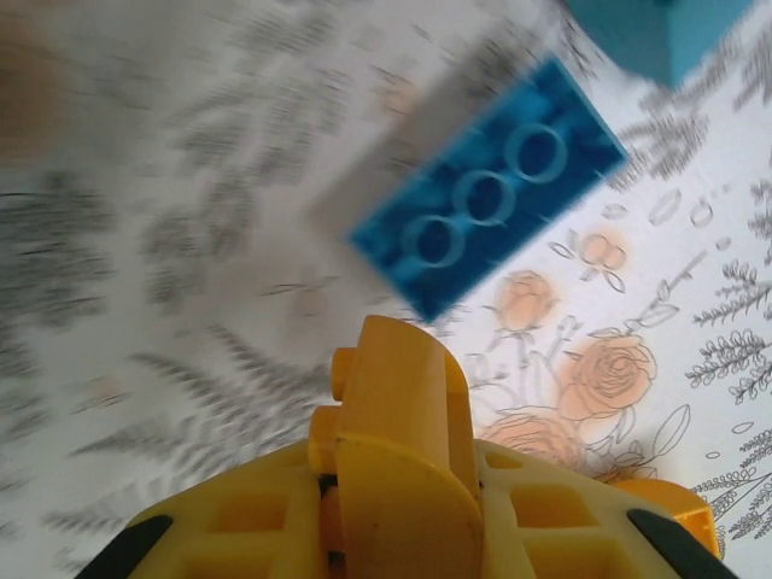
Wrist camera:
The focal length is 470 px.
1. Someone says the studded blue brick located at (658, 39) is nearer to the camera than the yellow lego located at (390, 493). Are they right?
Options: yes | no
no
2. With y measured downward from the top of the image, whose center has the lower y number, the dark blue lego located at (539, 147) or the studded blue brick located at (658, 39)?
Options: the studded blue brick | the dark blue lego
the studded blue brick
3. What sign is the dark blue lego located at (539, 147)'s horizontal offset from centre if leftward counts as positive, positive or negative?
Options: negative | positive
negative
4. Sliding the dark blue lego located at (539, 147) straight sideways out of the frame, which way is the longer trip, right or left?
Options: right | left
left
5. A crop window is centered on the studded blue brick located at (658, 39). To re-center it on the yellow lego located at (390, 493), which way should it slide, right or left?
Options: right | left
left
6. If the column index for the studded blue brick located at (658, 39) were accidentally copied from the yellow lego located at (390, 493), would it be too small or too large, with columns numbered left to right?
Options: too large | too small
too small
